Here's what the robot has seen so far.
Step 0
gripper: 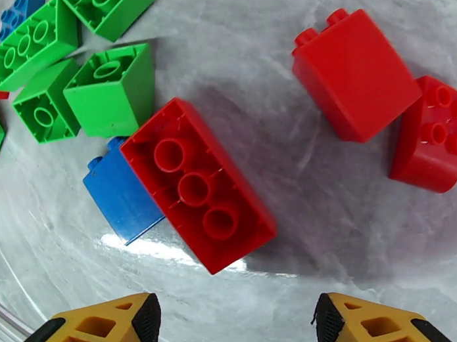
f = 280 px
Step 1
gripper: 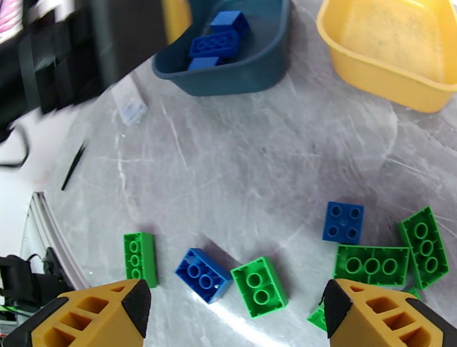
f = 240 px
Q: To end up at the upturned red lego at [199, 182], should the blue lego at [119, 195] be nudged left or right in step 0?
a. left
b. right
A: b
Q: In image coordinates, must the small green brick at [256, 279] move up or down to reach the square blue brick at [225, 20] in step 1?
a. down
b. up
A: b
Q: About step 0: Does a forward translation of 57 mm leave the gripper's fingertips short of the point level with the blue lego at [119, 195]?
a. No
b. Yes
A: a
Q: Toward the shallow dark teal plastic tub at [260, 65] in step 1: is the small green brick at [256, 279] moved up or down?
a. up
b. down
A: a
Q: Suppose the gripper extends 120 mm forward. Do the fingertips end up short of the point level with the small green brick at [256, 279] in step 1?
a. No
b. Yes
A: a
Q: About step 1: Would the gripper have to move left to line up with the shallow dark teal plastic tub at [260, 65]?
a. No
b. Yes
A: a
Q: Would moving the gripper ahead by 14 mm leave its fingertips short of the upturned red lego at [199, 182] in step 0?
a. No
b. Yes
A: b
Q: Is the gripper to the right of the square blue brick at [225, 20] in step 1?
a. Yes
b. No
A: a
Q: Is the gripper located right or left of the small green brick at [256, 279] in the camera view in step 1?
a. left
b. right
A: a
